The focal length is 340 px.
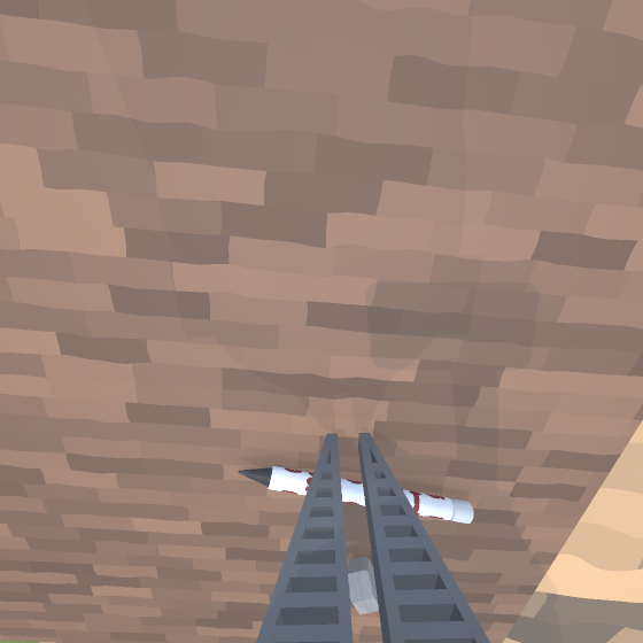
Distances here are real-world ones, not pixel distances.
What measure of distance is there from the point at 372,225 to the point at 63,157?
3.49 inches

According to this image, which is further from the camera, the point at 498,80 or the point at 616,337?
the point at 616,337

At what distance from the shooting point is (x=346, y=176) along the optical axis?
0.097 meters

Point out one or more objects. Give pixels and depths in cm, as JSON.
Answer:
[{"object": "pen", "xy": [355, 493], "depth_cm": 14.2}, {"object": "bolt", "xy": [362, 586], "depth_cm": 15.9}]

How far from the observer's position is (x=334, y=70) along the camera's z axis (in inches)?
3.41

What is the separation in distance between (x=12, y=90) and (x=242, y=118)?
0.059 m

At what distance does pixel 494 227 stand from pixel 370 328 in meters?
0.049

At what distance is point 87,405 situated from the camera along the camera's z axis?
0.132 m

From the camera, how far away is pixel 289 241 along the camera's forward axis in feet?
0.344

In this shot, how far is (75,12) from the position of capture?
0.081 meters

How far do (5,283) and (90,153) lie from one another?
0.175ft

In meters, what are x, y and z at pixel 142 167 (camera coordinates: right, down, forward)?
(-0.050, -0.043, 0.096)

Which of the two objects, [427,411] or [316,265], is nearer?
[316,265]

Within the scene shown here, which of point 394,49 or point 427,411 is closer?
point 394,49

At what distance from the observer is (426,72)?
0.285 ft

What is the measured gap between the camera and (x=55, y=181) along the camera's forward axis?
9.7cm

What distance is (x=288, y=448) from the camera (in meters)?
0.141

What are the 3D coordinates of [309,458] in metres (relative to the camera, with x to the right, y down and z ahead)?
(-0.005, 0.058, 0.144)
